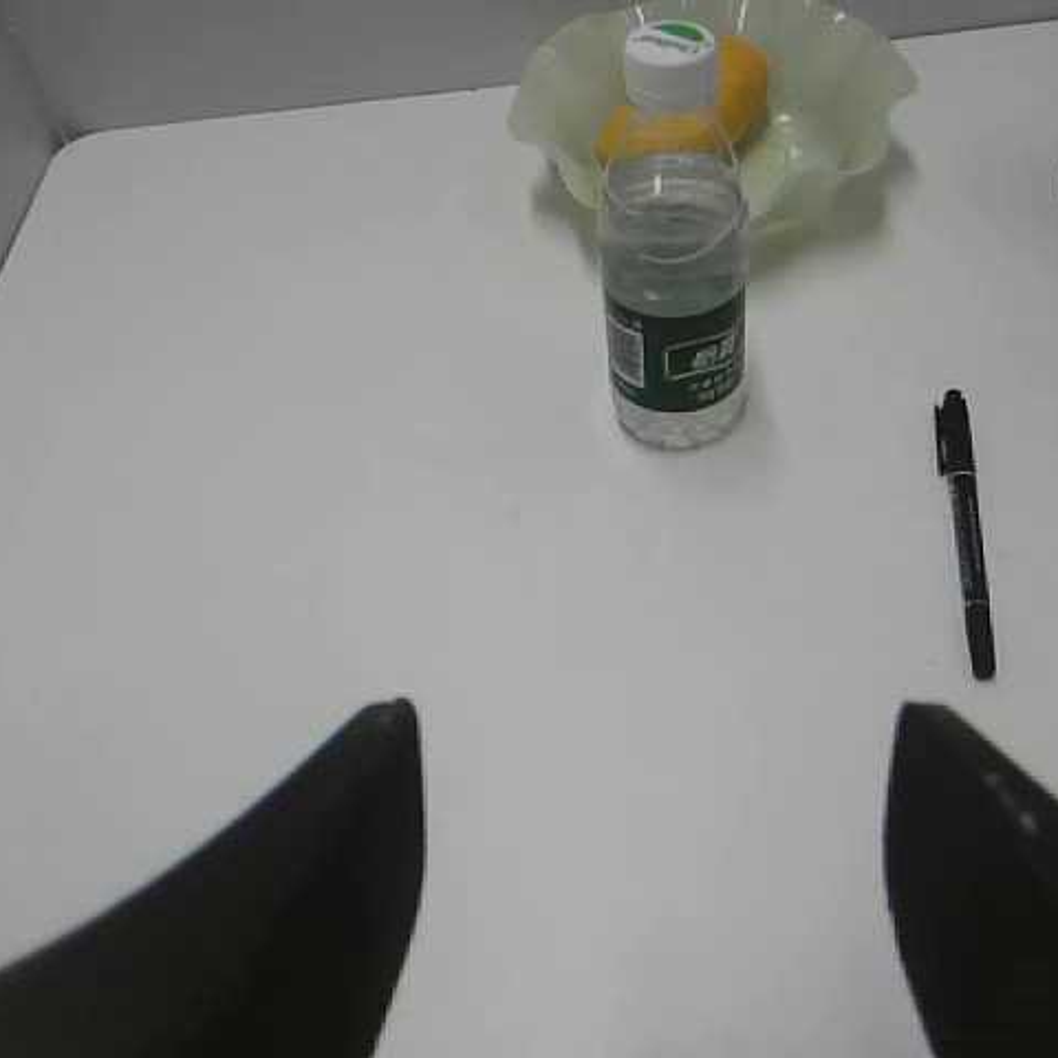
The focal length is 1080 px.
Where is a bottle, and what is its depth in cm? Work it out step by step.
Position in the image: (673, 221)
Opposite edges: (600, 235), (746, 235)
Size in the image = 746 - 600 = 146 px
Actual size: about 5.5 cm
Distance = focal length * actual size / size in the image = 1080 * 5.5 / 146 = 40.7 cm
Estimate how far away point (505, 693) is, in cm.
40.1
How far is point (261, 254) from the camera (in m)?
0.592
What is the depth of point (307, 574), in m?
0.444
